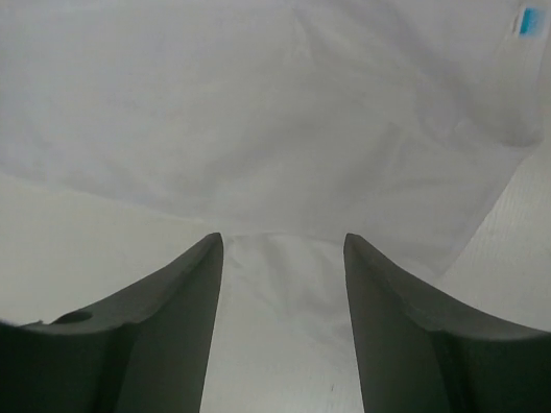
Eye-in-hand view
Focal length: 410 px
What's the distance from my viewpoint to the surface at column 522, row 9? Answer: 0.301 m
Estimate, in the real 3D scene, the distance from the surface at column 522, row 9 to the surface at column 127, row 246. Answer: 0.417 m
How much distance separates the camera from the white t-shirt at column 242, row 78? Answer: 0.374 m
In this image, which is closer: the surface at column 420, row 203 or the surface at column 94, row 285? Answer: the surface at column 420, row 203
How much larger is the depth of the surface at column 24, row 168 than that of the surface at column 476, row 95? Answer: 0.143 m
